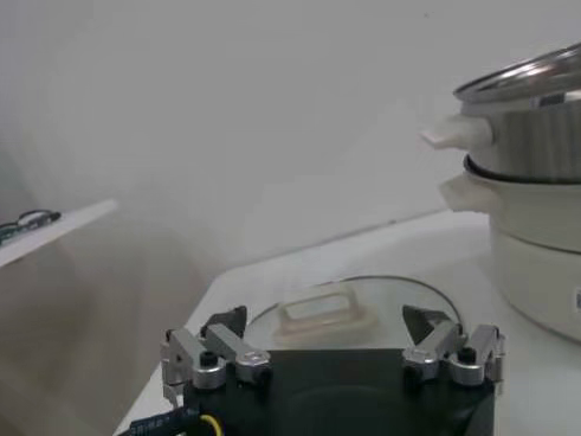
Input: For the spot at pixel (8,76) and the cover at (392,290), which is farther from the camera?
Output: That's the spot at pixel (8,76).
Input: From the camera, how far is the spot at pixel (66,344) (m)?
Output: Depth: 0.909 meters.
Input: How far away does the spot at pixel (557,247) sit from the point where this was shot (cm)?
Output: The spot at pixel (557,247) sits about 28.7 centimeters away.
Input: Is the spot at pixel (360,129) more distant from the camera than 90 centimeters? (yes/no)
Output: No.
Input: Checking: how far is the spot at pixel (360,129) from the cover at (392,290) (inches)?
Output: Approximately 12.2 inches.
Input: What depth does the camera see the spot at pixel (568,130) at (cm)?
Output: Its depth is about 24.5 centimeters.
